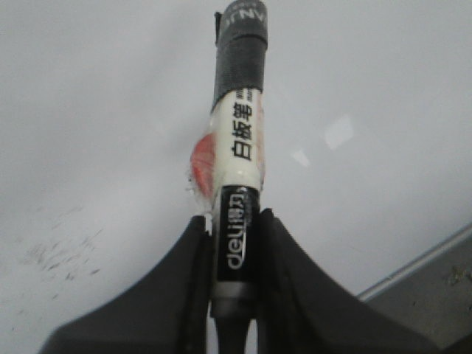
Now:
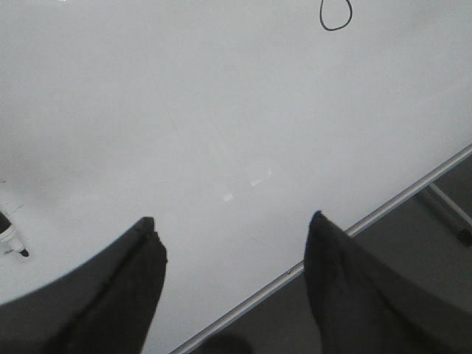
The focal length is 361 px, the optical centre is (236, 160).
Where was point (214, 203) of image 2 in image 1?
[300, 211]
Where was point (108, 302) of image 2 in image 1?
on the gripper
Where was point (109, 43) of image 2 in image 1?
[170, 49]
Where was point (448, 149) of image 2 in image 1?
out of view
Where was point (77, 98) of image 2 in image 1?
[141, 118]
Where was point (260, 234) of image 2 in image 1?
[355, 239]
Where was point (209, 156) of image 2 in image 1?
[293, 162]
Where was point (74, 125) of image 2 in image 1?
[141, 147]
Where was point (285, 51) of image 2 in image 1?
[392, 22]
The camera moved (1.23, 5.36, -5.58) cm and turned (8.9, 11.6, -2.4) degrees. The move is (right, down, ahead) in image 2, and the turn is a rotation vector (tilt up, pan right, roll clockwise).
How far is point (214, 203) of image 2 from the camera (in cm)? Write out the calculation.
In image 1: (300, 211)
Lens distortion: small
Without the rotation = (300, 211) rotated by (-8.9, -11.6, 2.4) degrees = (224, 270)
Disparity in y = 270 - 203 = 67 px
Pixels from centre = 270 - 160 = 110 px
Depth = (focal length · move down - pixels from centre · move ahead) / disparity = (361 · 5.36 - 110 · (-5.58)) / 67 = (1934.96 - (-613.8)) / 67 = 2548.76 / 67 = 38.0 cm
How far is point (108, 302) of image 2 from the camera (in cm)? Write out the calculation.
In image 1: it moves with the camera, so can't triangulate
Depth by eye ≈ 7.7 cm
